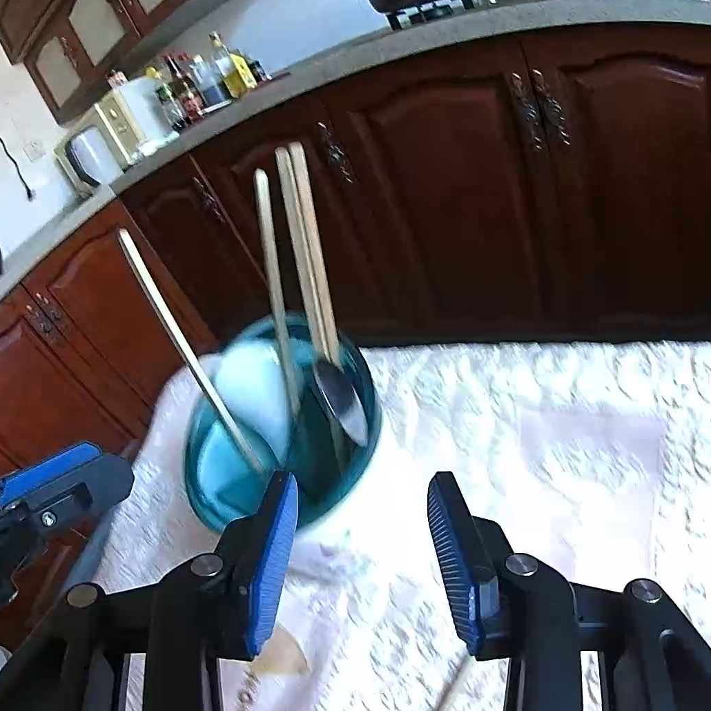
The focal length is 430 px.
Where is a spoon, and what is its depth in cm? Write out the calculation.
Location: (337, 393)
Endpoints: (320, 359), (364, 446)
Apparent size = sqrt((364 - 320)^2 + (446 - 359)^2) = 97 px
True size: about 4.4 cm
Distance from the camera = focal length * true size / apparent size = 430 * 4.4 / 97 = 19.5 cm
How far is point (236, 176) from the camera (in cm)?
92.5
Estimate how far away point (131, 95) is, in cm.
104.8
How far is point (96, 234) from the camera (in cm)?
106.4
